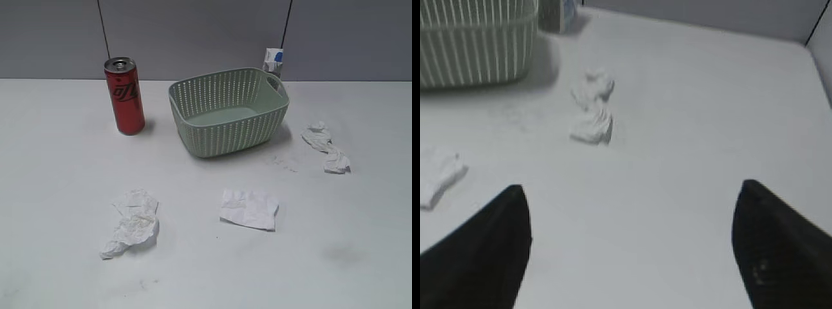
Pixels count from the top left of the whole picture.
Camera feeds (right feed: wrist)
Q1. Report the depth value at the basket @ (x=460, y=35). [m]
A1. ~0.432 metres

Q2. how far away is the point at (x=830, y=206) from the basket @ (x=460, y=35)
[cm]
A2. ~44.8 centimetres

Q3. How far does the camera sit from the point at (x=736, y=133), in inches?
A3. ~19.8 inches

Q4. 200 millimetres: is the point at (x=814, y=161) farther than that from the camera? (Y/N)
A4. Y

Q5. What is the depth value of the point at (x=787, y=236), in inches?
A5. ~3.5 inches

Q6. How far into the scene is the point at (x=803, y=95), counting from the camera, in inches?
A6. ~22.5 inches

